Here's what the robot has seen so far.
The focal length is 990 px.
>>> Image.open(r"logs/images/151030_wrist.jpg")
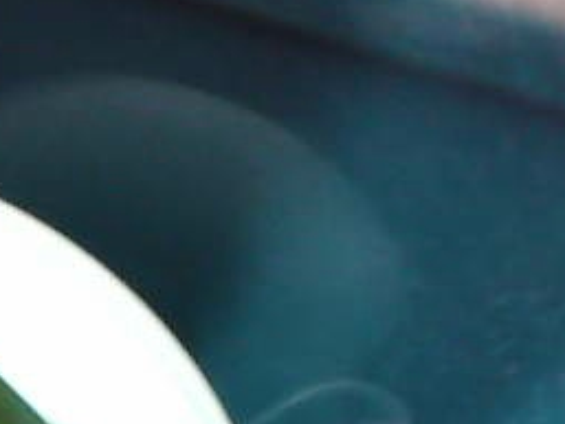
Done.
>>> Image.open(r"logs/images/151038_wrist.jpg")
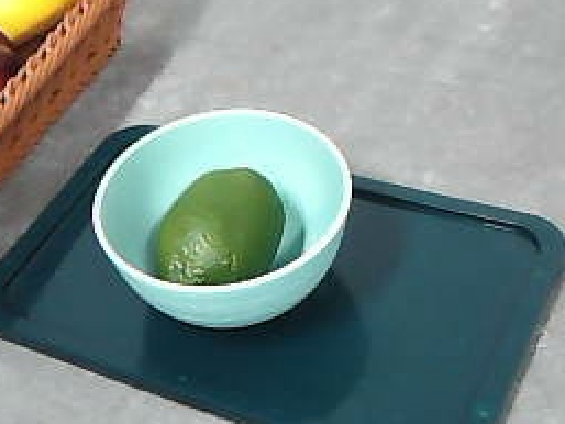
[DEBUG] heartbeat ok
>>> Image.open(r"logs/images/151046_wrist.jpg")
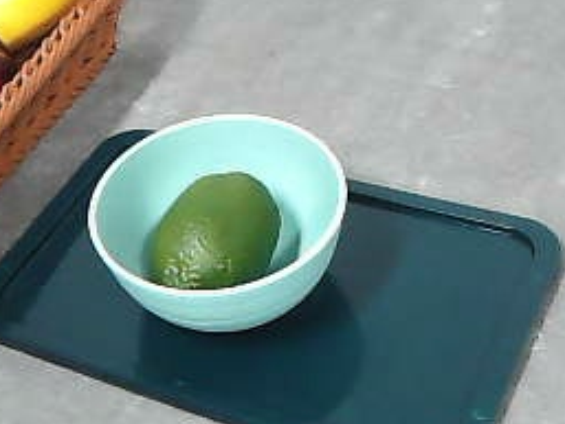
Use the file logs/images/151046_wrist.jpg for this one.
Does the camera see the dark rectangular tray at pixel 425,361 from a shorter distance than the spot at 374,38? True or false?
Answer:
true
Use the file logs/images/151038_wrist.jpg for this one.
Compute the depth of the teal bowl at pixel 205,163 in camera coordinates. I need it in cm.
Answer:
That's 49.2 cm.
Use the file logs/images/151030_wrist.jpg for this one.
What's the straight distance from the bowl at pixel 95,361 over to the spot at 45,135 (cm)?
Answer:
approx 6.1 cm
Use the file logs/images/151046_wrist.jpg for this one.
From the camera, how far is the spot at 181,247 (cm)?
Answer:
About 45.2 cm from the camera.
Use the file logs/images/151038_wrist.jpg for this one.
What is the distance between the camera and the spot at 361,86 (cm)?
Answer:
Around 60.7 cm.
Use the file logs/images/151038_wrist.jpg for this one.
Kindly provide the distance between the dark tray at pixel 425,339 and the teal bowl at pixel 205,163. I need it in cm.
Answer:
13.7 cm
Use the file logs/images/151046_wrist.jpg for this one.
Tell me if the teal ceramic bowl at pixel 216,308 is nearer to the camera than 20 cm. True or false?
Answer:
false
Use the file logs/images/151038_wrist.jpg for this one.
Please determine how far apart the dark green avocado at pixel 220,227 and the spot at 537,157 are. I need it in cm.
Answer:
Just about 19.2 cm.
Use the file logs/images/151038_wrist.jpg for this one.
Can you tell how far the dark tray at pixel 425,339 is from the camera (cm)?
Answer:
Close to 45.9 cm.
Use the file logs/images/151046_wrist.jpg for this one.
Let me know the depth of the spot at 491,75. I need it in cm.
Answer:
It's roughly 60.4 cm from the lens.
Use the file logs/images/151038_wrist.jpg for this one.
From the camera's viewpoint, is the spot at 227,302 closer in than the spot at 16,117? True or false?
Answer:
true
